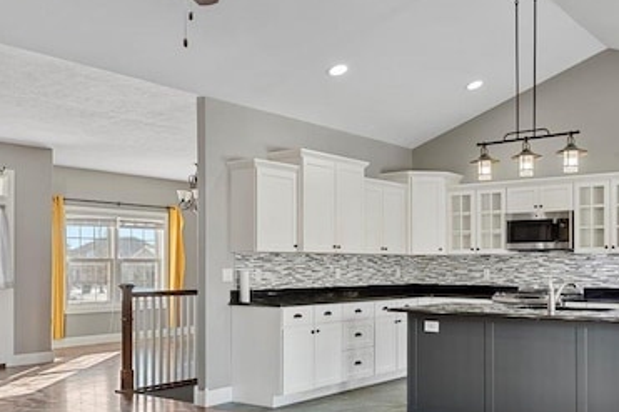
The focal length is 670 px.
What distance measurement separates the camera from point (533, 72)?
736 cm

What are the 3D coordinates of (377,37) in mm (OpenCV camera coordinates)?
(628, -1514, 6170)

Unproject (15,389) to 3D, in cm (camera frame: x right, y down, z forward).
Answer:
(-288, 182, 684)

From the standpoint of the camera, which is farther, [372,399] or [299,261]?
[299,261]

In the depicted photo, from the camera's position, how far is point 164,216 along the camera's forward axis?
11934mm

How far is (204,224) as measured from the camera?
6.29 meters

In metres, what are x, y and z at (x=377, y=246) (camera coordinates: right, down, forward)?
(0.80, 0.46, 7.73)

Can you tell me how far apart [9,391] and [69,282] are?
13.5 ft

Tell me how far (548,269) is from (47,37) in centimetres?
561

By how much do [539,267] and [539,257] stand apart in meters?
0.12

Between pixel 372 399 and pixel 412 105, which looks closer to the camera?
pixel 372 399

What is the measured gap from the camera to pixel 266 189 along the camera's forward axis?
636 cm

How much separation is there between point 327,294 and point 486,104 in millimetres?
3072

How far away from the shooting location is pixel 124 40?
5.37 metres

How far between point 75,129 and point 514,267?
17.5ft

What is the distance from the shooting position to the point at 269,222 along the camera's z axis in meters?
6.38

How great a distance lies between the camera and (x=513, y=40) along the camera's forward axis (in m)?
6.75

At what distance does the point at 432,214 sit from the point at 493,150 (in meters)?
1.13

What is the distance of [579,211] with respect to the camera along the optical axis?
279 inches

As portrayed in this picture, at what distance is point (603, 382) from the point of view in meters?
4.36
